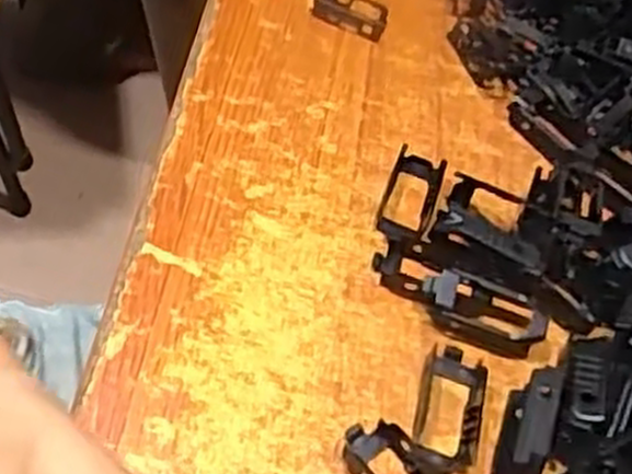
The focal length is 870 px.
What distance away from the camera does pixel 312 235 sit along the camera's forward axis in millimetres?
389

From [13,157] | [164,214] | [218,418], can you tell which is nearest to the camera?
[218,418]

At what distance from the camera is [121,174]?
107.0 cm

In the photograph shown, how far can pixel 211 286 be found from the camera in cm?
36.2

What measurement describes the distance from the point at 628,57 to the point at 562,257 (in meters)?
0.129

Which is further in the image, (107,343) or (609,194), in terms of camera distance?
(609,194)

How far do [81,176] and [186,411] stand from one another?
2.590 ft

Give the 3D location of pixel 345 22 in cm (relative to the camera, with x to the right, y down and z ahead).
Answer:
(1.6, -11.6, 46.8)

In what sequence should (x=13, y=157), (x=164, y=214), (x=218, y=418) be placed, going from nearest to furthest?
(x=218, y=418) → (x=164, y=214) → (x=13, y=157)

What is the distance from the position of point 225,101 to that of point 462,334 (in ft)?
0.503

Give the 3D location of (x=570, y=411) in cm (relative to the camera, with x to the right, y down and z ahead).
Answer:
(9.2, 6.3, 34.4)

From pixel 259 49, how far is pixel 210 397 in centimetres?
19.1

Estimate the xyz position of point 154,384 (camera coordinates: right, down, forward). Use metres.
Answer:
(-0.061, 0.056, 0.332)

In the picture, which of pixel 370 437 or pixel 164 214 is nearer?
pixel 370 437

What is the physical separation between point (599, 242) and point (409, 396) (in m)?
0.108

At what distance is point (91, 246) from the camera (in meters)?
1.080

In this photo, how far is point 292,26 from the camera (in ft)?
1.505

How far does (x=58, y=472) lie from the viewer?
0.739ft

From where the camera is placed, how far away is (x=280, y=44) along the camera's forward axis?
0.450 meters

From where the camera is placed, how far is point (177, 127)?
40.0 centimetres

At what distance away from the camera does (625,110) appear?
0.452m
